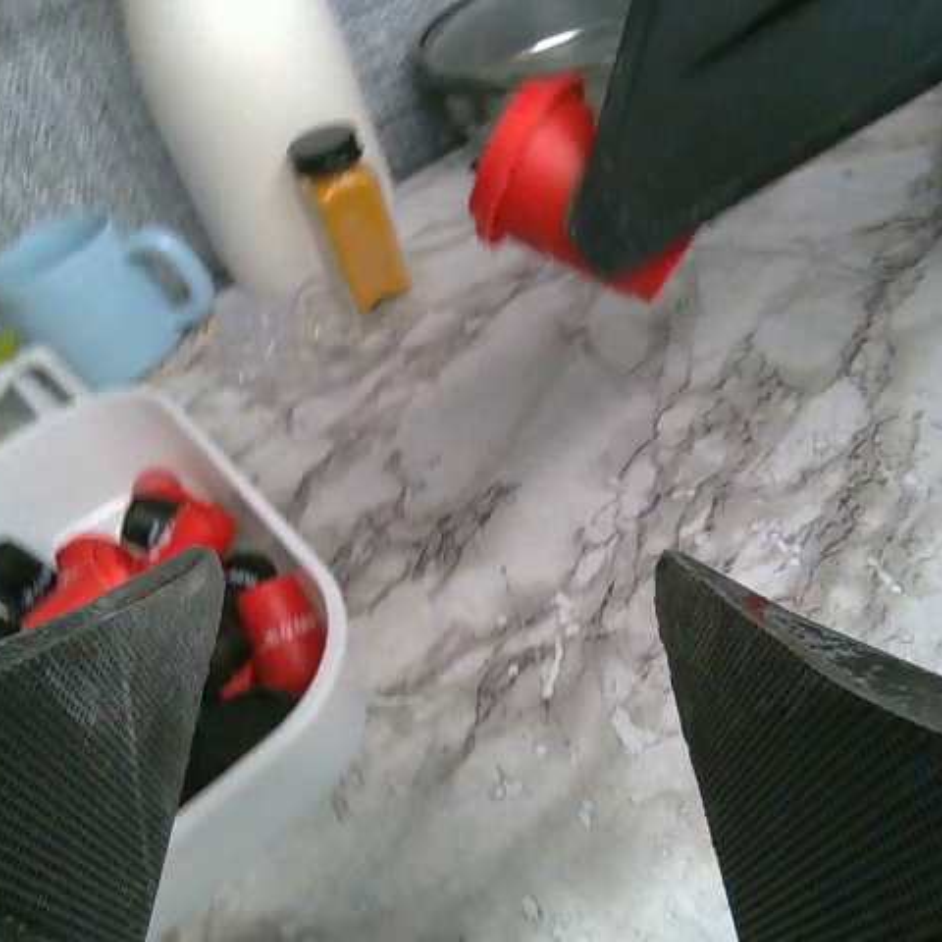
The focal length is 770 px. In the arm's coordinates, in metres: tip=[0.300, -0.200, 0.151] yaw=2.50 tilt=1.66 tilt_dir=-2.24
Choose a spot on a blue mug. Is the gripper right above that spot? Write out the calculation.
Blue mug: pixel (75, 289)
Going straight down, the gripper lands at: (525, 838)
Gap right in the picture ~ -0.231 m
Gap up in the picture ~ 0.301 m
Picture right, in the arm's axes = (cos(yaw), sin(yaw)) = (cos(2.50), sin(2.50)) = (-0.801, 0.598)
Picture up, in the arm's axes = (-sin(yaw), cos(yaw)) = (-0.598, -0.801)
Move = gap right * picture right + gap up * picture up = -0.231 * (-0.801, 0.598) + 0.301 * (-0.598, -0.801) = (0.005, -0.379) m
Goal = tip + move = (0.300, -0.200) + (0.005, -0.379) = (0.305, -0.579) m
Distance to move = sqrt(0.005**2 + (-0.379)**2) = 0.379 m
Lined up (within 0.02 m)? 0.379 >= 0.02, so no
